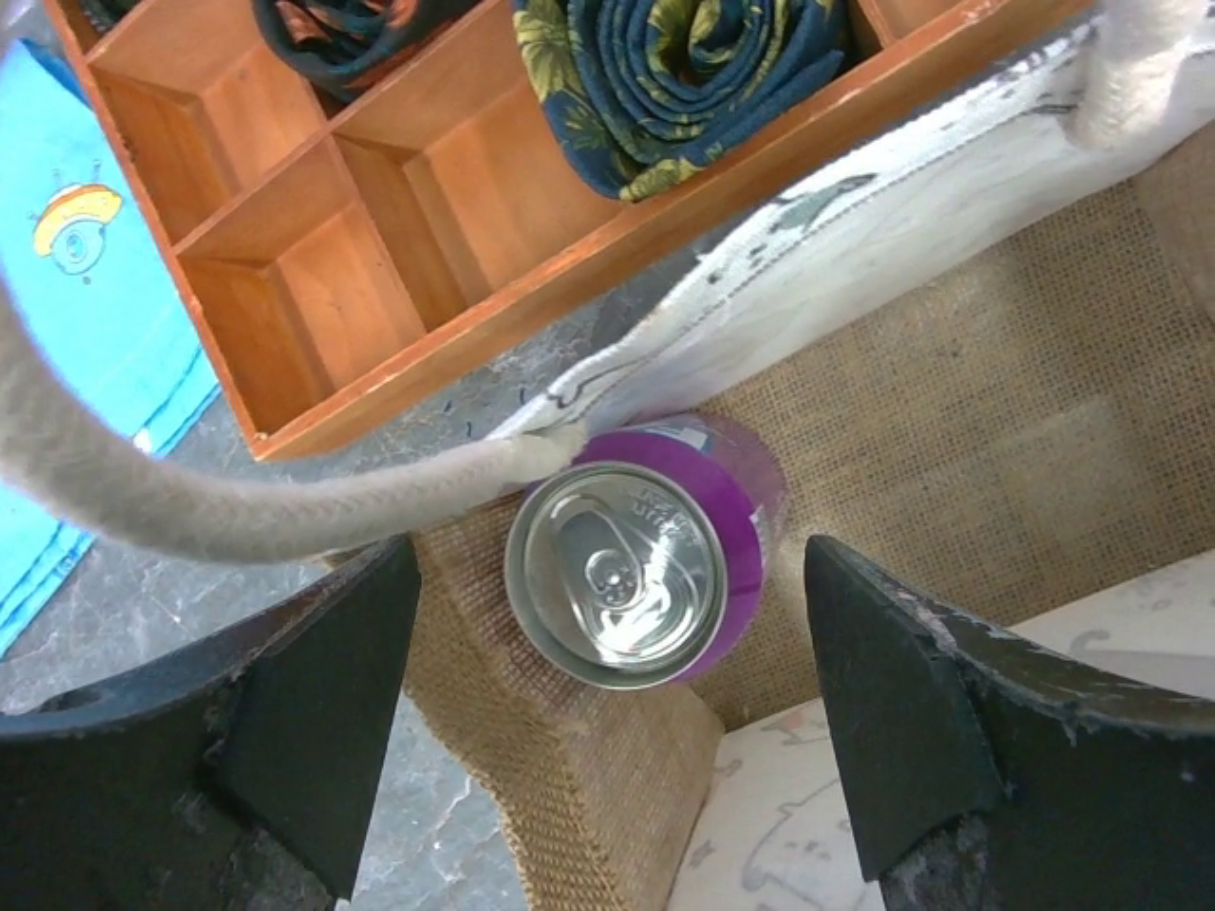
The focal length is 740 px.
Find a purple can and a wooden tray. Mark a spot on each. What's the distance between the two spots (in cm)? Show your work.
Purple can: pixel (638, 549), depth ≈ 16.9 cm
Wooden tray: pixel (317, 321), depth ≈ 31.9 cm
Difference across the image ≈ 15.6 cm
Depth difference = 31.9 − 16.9 = 15.0 cm
Straight-line distance = √(difference across the image² + depth difference²) = √(15.6² + 15.0²) = 21.6 cm
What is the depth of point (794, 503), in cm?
26.8
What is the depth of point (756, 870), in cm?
18.0
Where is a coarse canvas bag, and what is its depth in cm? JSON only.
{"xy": [959, 327], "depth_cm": 24.5}
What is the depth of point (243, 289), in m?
0.307
